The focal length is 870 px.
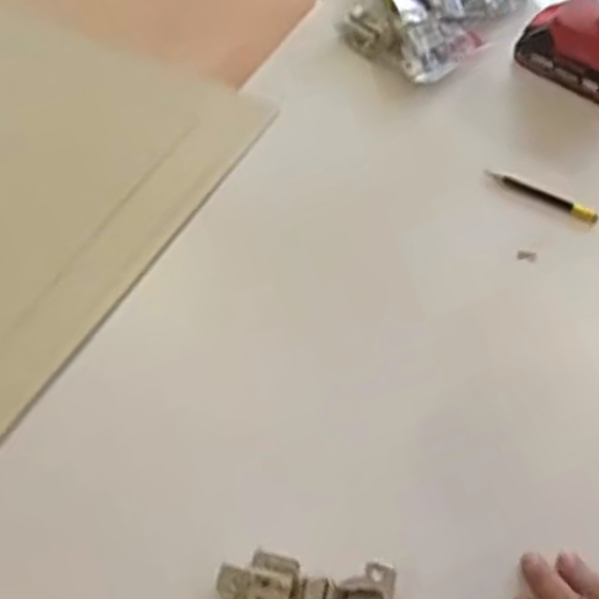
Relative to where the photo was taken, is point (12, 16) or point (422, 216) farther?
point (12, 16)

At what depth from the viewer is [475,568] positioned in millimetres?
574

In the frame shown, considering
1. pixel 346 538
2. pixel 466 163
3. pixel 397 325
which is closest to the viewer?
pixel 346 538

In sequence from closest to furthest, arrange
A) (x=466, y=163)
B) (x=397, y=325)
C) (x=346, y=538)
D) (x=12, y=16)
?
1. (x=346, y=538)
2. (x=397, y=325)
3. (x=466, y=163)
4. (x=12, y=16)

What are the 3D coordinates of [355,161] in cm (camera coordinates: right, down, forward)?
(5.0, -12.5, 77.5)

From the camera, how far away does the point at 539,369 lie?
661 mm

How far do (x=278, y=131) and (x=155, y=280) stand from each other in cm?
19.2

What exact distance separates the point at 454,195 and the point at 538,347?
0.16 meters

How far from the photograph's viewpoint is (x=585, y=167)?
76.1cm

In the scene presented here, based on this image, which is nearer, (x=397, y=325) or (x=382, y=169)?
(x=397, y=325)

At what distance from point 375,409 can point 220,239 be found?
202 mm

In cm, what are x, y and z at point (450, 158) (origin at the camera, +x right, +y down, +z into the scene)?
(13.7, -12.7, 77.2)

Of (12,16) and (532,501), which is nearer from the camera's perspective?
(532,501)

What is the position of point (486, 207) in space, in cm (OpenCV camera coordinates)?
(16.3, -8.0, 74.4)

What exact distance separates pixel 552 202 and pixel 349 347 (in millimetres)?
229

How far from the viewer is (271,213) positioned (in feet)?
2.46

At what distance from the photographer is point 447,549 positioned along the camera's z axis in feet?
1.91

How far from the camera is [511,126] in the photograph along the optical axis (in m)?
0.79

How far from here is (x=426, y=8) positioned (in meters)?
0.83

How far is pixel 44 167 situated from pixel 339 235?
0.26 meters

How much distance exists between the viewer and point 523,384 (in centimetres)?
65.5

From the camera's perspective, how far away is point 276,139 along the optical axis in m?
0.79

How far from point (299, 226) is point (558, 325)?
23.1 centimetres
